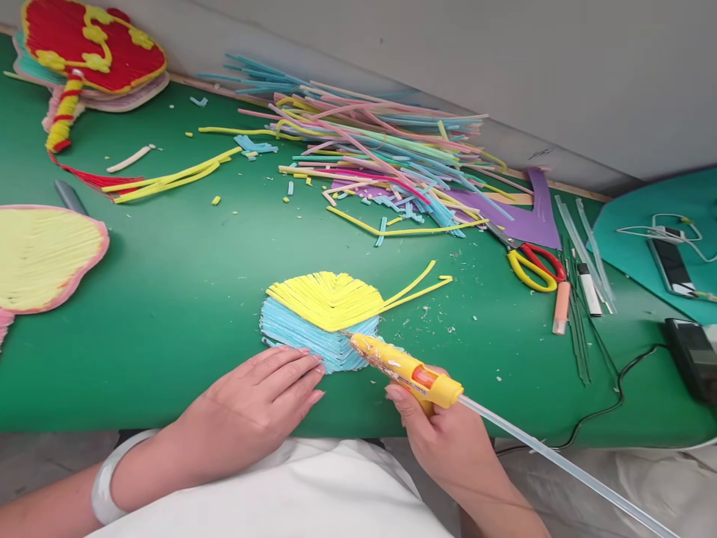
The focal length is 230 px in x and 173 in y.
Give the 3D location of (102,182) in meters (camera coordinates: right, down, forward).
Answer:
(-0.296, -0.133, 0.227)

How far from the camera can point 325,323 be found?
26.3 centimetres

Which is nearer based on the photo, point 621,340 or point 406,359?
point 406,359

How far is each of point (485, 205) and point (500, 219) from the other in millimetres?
44

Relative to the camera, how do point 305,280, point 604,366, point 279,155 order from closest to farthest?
point 305,280, point 279,155, point 604,366

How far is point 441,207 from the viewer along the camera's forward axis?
0.402 metres

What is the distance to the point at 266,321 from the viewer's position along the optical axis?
0.793 ft

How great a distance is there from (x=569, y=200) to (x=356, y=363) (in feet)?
2.129

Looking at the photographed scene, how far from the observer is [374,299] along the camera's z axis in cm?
29.7

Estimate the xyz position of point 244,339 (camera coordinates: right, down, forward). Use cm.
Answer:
(-12.0, 9.8, 22.6)

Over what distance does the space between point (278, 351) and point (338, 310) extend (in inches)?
3.47

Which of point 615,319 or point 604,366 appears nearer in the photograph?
point 604,366

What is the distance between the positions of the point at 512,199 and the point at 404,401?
50.9 centimetres

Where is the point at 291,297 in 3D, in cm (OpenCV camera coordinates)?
(-7.8, 4.4, 25.6)

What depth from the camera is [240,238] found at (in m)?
0.272

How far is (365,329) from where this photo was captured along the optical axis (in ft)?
0.924

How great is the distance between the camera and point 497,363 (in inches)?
13.56

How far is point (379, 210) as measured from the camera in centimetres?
37.3

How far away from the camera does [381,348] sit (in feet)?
0.736

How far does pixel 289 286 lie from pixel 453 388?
0.622 ft

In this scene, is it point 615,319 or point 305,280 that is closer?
point 305,280

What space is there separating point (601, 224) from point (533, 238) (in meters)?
0.234

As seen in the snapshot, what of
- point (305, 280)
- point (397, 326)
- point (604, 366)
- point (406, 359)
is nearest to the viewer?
point (406, 359)
